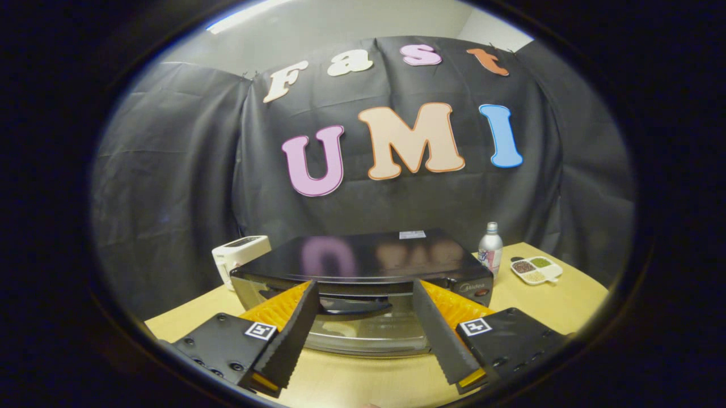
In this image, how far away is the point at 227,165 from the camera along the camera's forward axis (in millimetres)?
740

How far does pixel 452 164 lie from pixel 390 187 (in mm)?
236

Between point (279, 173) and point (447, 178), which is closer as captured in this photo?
point (447, 178)

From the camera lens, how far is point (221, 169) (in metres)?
0.711

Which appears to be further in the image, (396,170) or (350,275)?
(396,170)

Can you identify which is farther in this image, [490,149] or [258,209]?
[258,209]

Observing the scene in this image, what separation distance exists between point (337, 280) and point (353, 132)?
61.1cm

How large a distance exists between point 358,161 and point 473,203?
0.444 metres

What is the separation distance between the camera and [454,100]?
0.526 meters

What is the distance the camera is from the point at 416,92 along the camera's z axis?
555 millimetres

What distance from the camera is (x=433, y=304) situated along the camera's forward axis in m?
0.095

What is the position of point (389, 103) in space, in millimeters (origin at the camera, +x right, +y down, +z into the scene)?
(84, -465, 582)

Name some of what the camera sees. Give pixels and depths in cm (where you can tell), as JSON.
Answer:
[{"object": "tabletop", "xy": [544, 306]}, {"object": "white appliance", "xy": [241, 255], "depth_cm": 42.5}, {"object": "toaster oven", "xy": [363, 258], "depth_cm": 24.0}, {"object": "bottle", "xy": [490, 248], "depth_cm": 34.2}]

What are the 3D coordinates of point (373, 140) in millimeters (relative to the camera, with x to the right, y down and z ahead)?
(21, -287, 608)

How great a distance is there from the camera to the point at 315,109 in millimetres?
657

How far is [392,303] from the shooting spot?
0.163m

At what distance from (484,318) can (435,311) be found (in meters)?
0.031

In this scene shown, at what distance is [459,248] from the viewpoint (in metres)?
0.228
